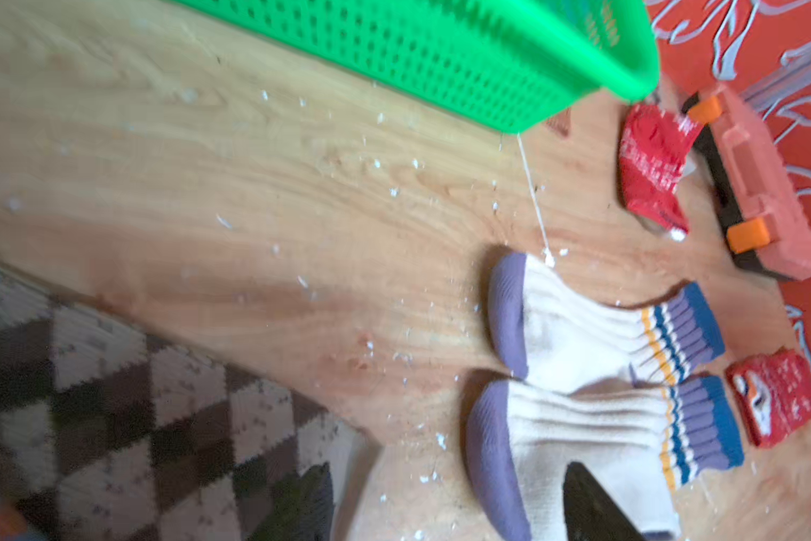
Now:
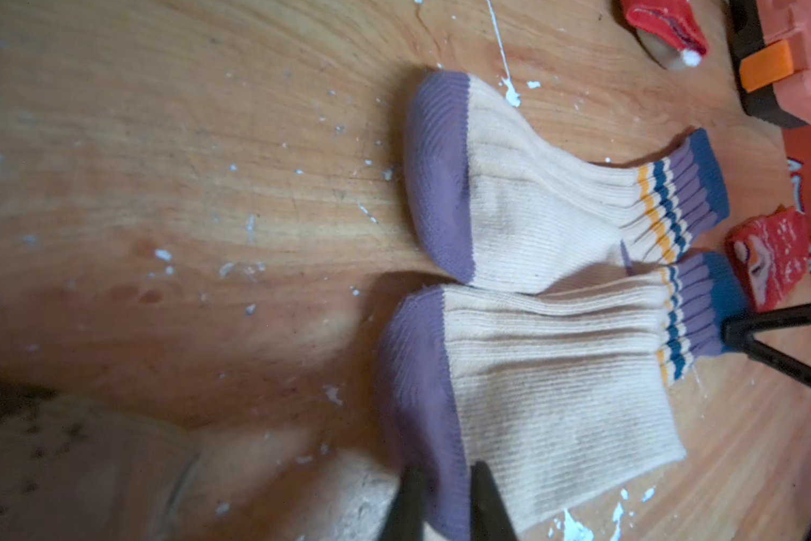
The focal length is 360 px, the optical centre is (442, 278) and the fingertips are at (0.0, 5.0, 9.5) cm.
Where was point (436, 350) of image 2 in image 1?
[503, 422]
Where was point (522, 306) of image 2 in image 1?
[558, 401]
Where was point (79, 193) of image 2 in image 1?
[341, 310]
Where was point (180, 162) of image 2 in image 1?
[381, 297]
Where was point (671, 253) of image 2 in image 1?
[672, 378]
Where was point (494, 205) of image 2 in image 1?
[539, 331]
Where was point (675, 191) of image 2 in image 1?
[673, 329]
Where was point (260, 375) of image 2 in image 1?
[406, 420]
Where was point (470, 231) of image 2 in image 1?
[525, 347]
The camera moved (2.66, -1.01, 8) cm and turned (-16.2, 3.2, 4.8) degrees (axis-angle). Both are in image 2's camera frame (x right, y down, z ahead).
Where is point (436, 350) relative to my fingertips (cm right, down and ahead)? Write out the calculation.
Same point in image 1: (503, 422)
Lens distortion: small
With the camera's turn undone = (503, 422) rotated by (16.2, -3.2, -4.8) degrees = (486, 308)
Disparity in x = 486 - 436 = 50 px
Pixels from centre = 486 - 442 = 44 px
Depth = (focal length × move right - pixels from centre × move ahead) / disparity = (360 × 2.66 - 44 × 8) / 50 = (957.6 - 352) / 50 = 605.6 / 50 = 12.1 cm
Right of the camera = (x - centre x) × depth / focal length = (436 - 442) × 12.1 / 360 = -0.2 cm
Down from the camera = (y - centre y) × depth / focal length = (350 - 278) × 12.1 / 360 = 2.4 cm
Offset = (right, down, depth) - fingertips = (-0.2, 2.4, 12.1) - (0.0, 5.0, 9.5) = (-0.2, -2.6, 2.6) cm
Is that point where the fingertips would close? no
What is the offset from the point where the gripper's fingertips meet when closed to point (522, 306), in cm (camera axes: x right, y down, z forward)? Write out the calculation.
Same point in image 1: (558, 401)
Lens distortion: small, but non-square pixels can throw off triangulation
Depth ≈ 14.4 cm
Right of the camera = (x - centre x) × depth / focal length = (522 - 442) × 14.4 / 360 = 3.2 cm
Down from the camera = (y - centre y) × depth / focal length = (306 - 278) × 14.4 / 360 = 1.1 cm
Offset = (right, down, depth) - fingertips = (3.2, 1.1, 14.4) - (0.0, 5.0, 9.5) = (3.2, -3.9, 4.9) cm
Is that point where the fingertips would close? no
